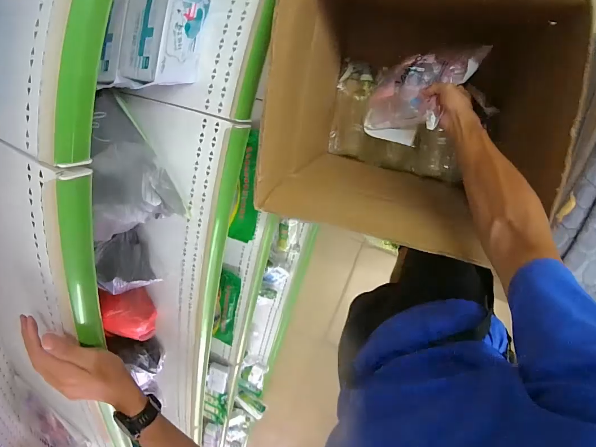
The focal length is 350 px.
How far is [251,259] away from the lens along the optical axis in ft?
3.309

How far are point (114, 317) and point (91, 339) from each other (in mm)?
371

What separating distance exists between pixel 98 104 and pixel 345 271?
1315 mm

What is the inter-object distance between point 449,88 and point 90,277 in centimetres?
57.5

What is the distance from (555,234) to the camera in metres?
0.735

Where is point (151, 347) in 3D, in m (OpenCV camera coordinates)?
(-0.364, 0.298, 0.761)

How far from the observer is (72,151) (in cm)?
23.3

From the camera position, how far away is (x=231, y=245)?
3.342 ft

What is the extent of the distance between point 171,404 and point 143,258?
55.0 cm

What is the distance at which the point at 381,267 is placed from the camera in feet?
4.768

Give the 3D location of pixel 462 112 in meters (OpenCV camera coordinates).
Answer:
(0.250, -0.176, 0.474)

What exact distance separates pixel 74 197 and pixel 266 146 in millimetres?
271

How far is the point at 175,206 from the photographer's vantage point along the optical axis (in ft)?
1.943

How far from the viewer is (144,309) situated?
0.690 m

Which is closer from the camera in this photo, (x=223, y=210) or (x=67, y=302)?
(x=67, y=302)

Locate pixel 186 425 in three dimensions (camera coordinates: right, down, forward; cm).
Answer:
(-35.7, 61.8, 91.1)

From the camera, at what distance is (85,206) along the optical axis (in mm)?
265

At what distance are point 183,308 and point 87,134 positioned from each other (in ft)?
1.775

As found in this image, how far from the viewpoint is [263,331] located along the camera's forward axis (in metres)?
1.634
